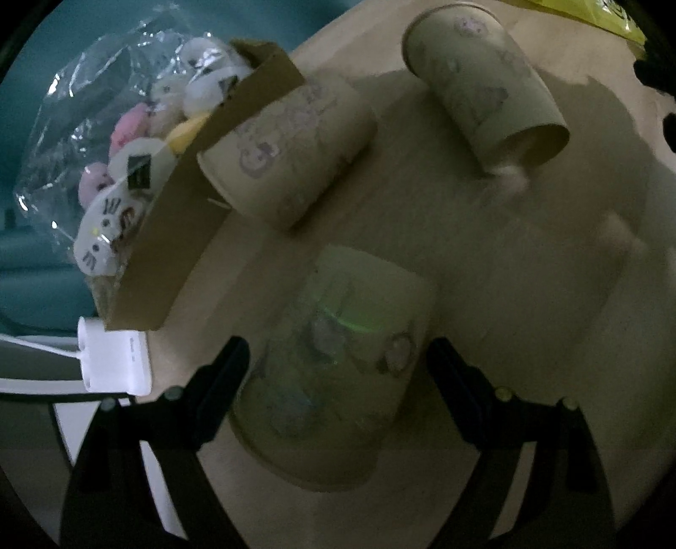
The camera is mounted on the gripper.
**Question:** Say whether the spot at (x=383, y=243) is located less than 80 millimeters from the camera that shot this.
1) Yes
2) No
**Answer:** 2

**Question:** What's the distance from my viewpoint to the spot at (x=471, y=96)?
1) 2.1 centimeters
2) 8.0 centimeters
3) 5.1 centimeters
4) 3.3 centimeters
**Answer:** 2

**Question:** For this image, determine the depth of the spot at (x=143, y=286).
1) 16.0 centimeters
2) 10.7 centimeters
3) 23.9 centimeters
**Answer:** 1

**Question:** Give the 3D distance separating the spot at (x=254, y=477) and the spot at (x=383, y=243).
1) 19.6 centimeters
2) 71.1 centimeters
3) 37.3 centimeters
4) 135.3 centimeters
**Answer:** 1

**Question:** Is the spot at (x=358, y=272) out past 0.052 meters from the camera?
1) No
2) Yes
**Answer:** 2

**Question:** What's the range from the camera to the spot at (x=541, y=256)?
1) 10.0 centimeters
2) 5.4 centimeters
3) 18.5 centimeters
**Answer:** 1

